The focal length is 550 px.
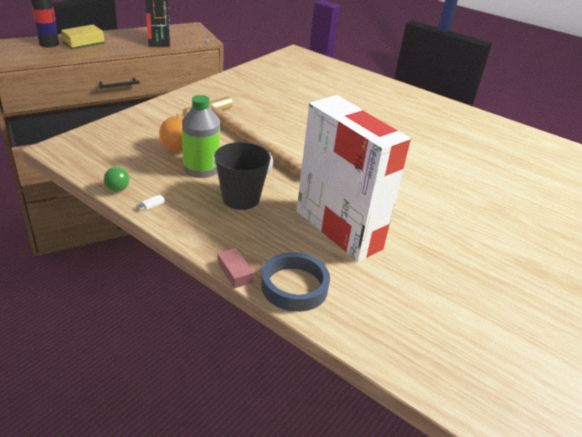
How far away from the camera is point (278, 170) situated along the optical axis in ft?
3.35

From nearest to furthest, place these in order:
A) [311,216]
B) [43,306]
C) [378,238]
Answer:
[378,238]
[311,216]
[43,306]

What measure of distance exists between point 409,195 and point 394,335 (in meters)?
0.34

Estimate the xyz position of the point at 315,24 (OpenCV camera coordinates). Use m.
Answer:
(0.090, -0.708, 2.028)

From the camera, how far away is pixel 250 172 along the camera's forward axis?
85.8cm

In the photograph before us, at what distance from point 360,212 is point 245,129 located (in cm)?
38.5

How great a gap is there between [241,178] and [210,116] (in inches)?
5.52

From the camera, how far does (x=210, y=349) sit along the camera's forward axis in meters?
1.71

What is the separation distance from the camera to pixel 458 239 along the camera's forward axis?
0.90 meters

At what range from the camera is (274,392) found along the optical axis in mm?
1612

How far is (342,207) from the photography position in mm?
823

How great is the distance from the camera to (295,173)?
100.0cm

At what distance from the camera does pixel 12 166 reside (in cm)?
174.1

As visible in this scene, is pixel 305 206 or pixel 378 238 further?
pixel 305 206

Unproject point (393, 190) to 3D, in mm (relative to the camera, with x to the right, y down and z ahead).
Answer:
(145, -40, 789)

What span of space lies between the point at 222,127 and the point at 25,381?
99.7cm

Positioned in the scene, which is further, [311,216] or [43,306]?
[43,306]

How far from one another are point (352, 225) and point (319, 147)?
12.5cm

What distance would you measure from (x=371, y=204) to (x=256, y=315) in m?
0.22

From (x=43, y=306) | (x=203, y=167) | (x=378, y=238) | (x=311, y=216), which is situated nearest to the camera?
(x=378, y=238)

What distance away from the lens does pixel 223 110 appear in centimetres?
119.0

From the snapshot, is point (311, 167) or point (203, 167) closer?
point (311, 167)

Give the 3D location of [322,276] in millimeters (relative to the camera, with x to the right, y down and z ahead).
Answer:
(44, 81, 777)
